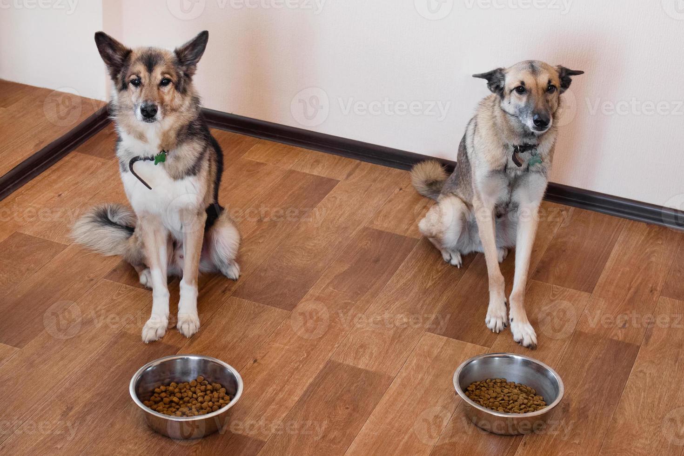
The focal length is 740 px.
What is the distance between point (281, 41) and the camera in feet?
13.0

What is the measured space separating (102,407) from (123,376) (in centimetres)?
17

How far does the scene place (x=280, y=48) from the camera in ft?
13.1

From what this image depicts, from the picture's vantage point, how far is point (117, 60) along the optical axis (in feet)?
8.64

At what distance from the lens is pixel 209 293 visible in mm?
3080

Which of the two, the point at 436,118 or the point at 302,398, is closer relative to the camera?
the point at 302,398

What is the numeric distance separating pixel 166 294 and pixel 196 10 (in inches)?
72.8

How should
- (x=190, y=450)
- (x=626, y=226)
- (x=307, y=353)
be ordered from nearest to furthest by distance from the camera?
(x=190, y=450), (x=307, y=353), (x=626, y=226)

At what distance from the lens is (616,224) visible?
3650mm

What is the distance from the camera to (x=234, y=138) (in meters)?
4.25

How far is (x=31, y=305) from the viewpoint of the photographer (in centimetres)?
294

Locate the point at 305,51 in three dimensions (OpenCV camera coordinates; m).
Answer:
(-0.19, -0.94, 3.94)

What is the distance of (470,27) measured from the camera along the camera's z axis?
11.7 ft

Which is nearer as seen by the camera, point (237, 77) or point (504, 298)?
point (504, 298)

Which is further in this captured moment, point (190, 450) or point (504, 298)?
point (504, 298)

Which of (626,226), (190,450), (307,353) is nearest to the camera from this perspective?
(190,450)

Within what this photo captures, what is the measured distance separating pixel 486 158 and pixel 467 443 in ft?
3.79

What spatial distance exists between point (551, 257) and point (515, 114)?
0.81 metres

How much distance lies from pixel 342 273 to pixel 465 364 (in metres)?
0.81

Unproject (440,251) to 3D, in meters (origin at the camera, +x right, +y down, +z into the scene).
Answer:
(0.45, 0.11, 3.37)

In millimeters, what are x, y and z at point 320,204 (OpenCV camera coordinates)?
(-105, -119, 3695)

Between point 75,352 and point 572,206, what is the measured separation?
2.46 metres

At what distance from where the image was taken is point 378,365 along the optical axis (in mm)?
2738
